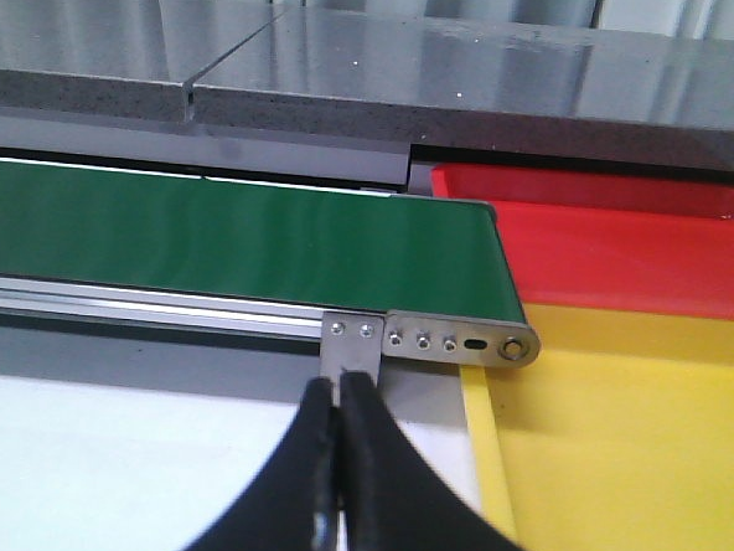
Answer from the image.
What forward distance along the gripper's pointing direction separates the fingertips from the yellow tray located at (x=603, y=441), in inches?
7.3 inches

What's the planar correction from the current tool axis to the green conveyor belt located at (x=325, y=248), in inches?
0.4 inches left and 2.3 inches down

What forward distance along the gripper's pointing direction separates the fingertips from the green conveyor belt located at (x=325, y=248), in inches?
10.2 inches

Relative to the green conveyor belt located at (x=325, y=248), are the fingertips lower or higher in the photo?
lower

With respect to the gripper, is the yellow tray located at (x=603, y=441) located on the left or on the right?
right

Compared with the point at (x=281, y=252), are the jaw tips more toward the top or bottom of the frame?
bottom

